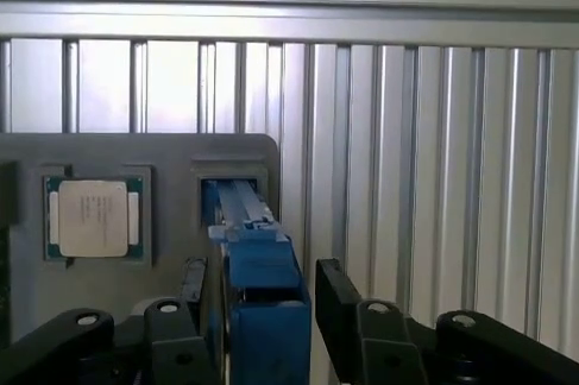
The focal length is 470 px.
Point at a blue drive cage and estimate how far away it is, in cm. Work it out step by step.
Position in the image: (266, 296)
Endpoints: (224, 294), (303, 282)
Size in pixels = √((303 - 224)² + (294 - 282)²) = 80 px
Physical size ≈ 2.0 cm
Distance from the camera = focal length · physical size / size in pixels = 470 · 2.0 / 80 = 11.8 cm
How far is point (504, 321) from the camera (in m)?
0.28
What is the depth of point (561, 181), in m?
0.28
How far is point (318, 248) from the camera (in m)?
0.28
